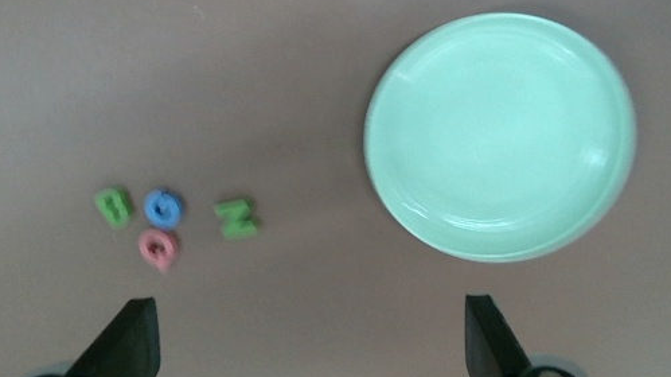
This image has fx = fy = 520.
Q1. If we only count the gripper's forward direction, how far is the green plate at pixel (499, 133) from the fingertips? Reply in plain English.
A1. Along the gripper's pointing direction, the green plate at pixel (499, 133) lies ahead of the fingertips by 10.0 inches.

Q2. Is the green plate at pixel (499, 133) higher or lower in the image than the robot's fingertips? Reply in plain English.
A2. In the image, the green plate at pixel (499, 133) appears higher than the robot's fingertips.

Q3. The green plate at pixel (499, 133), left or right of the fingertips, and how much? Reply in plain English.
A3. The left/right gap between the gripper fingers and the green plate at pixel (499, 133) measures 5.4 inches right.

